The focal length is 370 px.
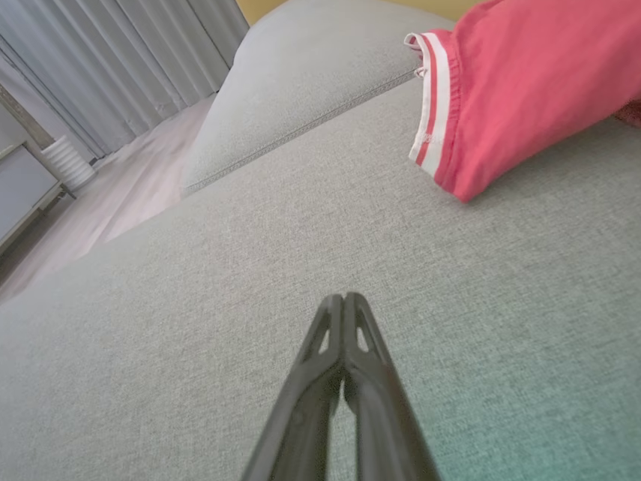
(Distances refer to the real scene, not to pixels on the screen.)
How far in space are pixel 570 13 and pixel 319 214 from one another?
171 millimetres

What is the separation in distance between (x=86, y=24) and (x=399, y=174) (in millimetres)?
3976

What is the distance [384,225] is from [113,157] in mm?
3856

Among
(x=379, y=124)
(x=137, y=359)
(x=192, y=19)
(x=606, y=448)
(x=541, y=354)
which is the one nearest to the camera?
(x=606, y=448)

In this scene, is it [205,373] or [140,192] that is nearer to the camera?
[205,373]

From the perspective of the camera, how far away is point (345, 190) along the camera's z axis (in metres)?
0.255

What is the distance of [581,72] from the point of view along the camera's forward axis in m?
0.164

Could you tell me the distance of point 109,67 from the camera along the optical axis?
341.3cm

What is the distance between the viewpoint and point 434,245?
0.181m

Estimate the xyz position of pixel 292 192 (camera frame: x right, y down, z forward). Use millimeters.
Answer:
(-22, -36, 289)

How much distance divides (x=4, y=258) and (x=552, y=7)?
3.303 meters

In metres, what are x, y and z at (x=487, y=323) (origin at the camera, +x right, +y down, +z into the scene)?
(0.066, 0.033, 0.141)

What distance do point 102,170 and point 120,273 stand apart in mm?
3375

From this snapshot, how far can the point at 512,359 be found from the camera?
127mm

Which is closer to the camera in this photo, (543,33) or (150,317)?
(543,33)

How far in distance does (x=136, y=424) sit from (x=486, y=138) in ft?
0.754

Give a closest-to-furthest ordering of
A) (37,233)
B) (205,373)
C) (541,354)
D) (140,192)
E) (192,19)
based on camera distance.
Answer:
(541,354), (205,373), (140,192), (37,233), (192,19)

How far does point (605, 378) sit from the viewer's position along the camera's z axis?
111mm

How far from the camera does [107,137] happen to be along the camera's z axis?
146.12 inches

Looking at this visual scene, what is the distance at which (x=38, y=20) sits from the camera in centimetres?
316.6

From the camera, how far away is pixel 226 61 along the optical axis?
11.324ft

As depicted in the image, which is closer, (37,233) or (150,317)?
(150,317)

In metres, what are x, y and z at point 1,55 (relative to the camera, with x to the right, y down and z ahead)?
(-2.609, -1.513, 3.167)
